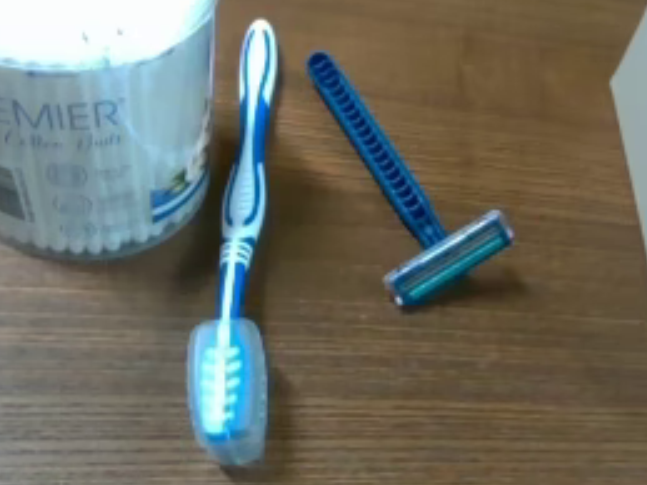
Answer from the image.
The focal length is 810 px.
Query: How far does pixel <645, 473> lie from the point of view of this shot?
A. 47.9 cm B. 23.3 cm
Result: B.
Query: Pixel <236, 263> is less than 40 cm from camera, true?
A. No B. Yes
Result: B.
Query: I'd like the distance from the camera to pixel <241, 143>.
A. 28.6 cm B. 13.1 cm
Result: A.
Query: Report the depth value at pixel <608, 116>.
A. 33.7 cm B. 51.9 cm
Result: A.
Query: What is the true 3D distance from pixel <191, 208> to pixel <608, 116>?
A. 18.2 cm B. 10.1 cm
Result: A.
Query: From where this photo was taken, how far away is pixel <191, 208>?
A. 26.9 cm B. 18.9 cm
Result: A.
